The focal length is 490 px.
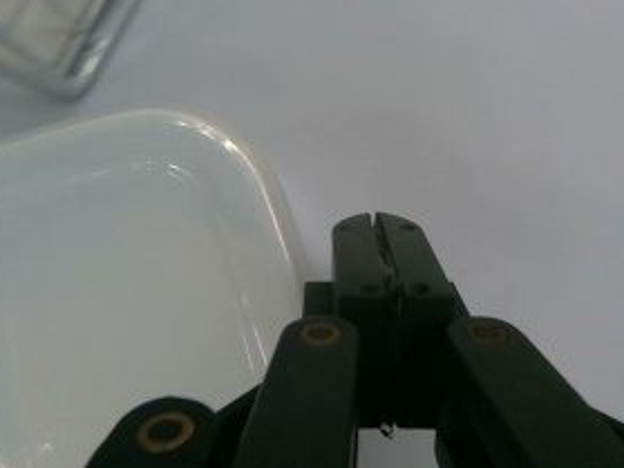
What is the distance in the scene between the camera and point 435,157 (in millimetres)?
159

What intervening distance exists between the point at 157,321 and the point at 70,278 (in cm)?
3.5

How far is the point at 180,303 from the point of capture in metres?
0.16

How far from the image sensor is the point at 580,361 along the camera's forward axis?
5.72 inches

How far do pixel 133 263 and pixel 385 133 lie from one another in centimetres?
9.6

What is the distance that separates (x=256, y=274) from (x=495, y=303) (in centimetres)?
7.7

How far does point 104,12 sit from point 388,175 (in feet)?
0.37

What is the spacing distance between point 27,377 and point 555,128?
194 mm

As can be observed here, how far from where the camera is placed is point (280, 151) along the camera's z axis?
0.17 meters

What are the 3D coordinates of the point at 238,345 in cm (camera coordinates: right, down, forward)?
(-2.4, 3.6, 15.9)

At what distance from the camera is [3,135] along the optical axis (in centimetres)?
17.8

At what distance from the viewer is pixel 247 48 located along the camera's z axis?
0.561 ft

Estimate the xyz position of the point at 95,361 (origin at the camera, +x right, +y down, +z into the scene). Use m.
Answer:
(-0.072, 0.042, 0.165)

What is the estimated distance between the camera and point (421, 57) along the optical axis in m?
0.16

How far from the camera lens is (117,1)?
17.2 cm

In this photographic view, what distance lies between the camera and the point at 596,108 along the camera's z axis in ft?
0.51

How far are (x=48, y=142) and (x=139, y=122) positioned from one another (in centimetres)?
3.4

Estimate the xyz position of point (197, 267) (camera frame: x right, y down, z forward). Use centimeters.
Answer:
(-3.8, 1.1, 16.5)
